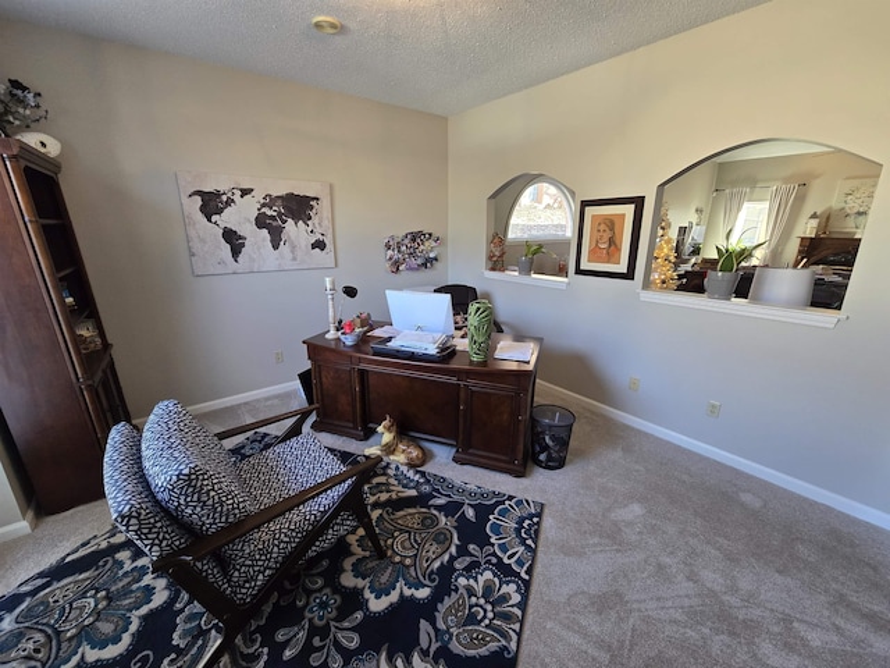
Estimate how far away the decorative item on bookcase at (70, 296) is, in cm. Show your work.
Endpoints: (61, 281), (74, 310)
Real size ≈ 19.4 cm
Size in the image = sqrt((74 - 61)^2 + (310 - 281)^2) = 32 px
Focal length ≈ 350 px
Depth = focal length * real size / size in the image = 350 * 19.4 / 32 = 212.2 cm
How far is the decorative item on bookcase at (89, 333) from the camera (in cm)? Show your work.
Endpoints: (83, 318), (93, 350)
Real size ≈ 21.7 cm
Size in the image = sqrt((93 - 83)^2 + (350 - 318)^2) = 34 px
Depth = focal length * real size / size in the image = 350 * 21.7 / 34 = 223.4 cm
